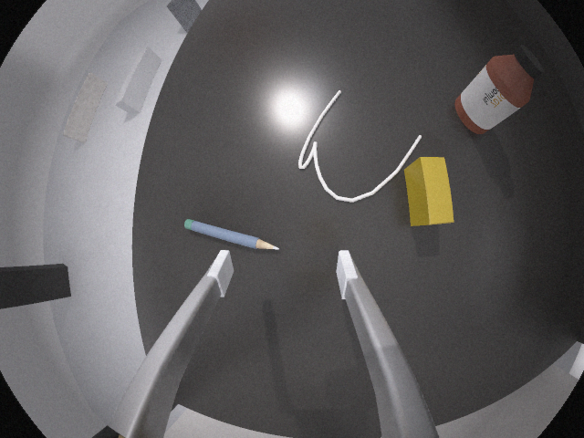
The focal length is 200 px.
| the block seen at (429, 192) z-depth | 13.2 cm |
| camera depth of the pen seen at (227, 234) | 18.5 cm |
| distance from the pen seen at (227, 234) to pixel (224, 89) | 17.8 cm |
| distance the block seen at (429, 192) to pixel (96, 151) | 242.4 cm |
| pixel (320, 159) camera distance | 18.6 cm |
